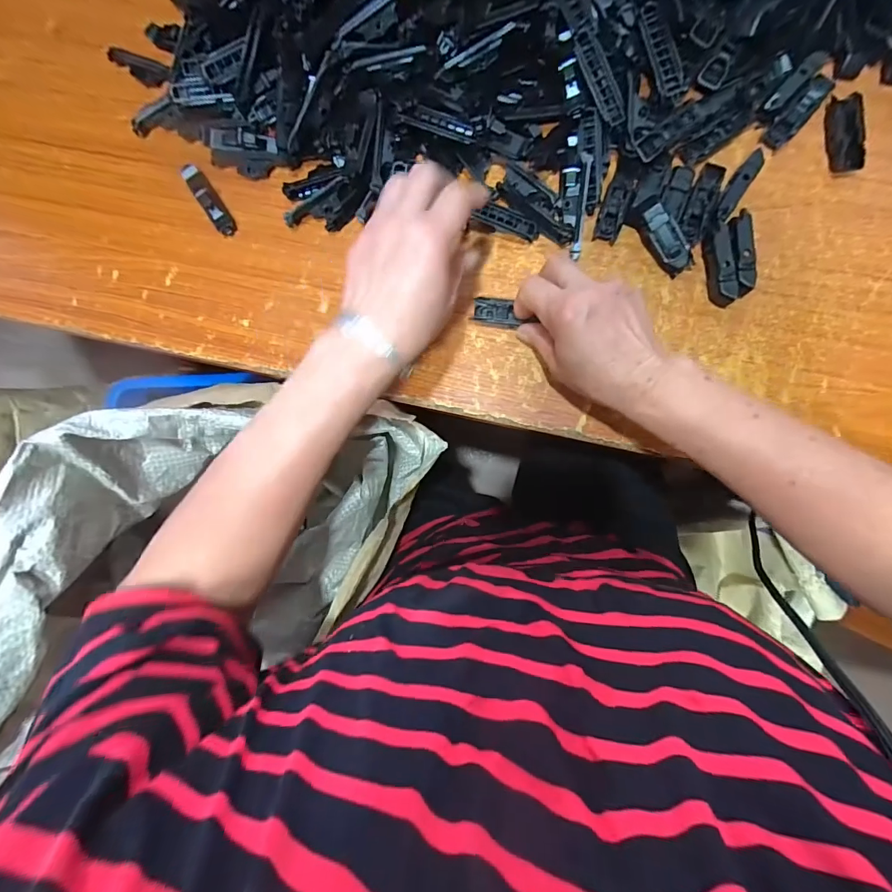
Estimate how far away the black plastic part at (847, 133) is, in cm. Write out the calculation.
Opposite edges: (844, 97), (847, 174)
Physical span ≈ 6.4 cm
Span in pixels = √((847 − 844)² + (174 − 97)²) = 77 px
Focal length ≈ 420 px
Distance = focal length × physical span / span in pixels = 420 × 6.4 / 77 = 34.9 cm
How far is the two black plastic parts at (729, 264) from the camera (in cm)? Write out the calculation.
Opposite edges: (719, 221), (728, 305)
Physical span ≈ 7.1 cm
Span in pixels = √((728 − 719)² + (305 − 221)²) = 84 px
Distance = focal length × physical span / span in pixels = 420 × 7.1 / 84 = 35.5 cm
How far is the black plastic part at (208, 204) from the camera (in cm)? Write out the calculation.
Opposite edges: (185, 165), (233, 236)
Physical span ≈ 8.1 cm
Span in pixels = √((233 − 185)² + (236 − 165)²) = 86 px
Distance = focal length × physical span / span in pixels = 420 × 8.1 / 86 = 39.6 cm
